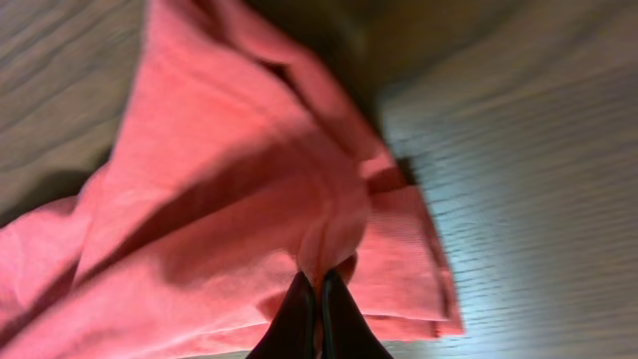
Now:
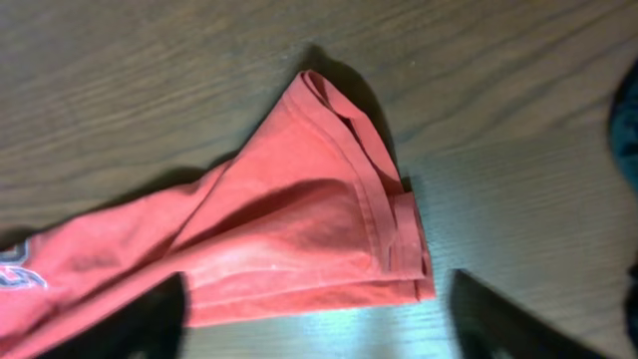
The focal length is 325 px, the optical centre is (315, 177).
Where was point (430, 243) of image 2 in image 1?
[451, 254]
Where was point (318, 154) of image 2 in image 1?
[242, 135]
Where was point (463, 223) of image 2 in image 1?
[506, 224]
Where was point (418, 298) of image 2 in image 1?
[436, 335]
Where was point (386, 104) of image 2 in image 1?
[352, 25]
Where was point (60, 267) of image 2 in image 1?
out of view
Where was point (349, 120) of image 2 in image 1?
[282, 67]
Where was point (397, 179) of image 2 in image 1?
[388, 163]
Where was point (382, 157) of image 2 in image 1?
[354, 127]
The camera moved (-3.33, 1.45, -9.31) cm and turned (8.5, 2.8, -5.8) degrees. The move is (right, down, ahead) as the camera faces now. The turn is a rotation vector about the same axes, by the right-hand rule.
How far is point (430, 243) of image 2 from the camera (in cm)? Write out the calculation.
Same point in image 1: (451, 254)
Lens distortion: small
With the camera's turn undone = (451, 254) rotated by (-8.5, -2.8, 5.8) degrees = (428, 318)
Shift in y = 318 - 243 = 75 px
Pixels from centre = 318 - 177 = 141 px
Depth = (focal length * move down - pixels from centre * move ahead) / shift = (325 * 1.45 - 141 * (-9.31)) / 75 = (471.25 - (-1312.71)) / 75 = 1783.96 / 75 = 23.8 cm
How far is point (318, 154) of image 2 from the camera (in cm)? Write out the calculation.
Same point in image 1: (242, 135)
Lens distortion: small
With the camera's turn undone = (242, 135) rotated by (-8.5, -2.8, 5.8) degrees = (228, 175)
Shift in x = 228 - 318 = -90 px
Pixels from centre = 228 - 315 = -87 px
Depth = (focal length * move right - pixels from centre * move ahead) / shift = (325 * (-3.33) - (-87) * (-9.31)) / (-90) = (-1082.25 - 809.97) / (-90) = -1892.22 / (-90) = 21.0 cm
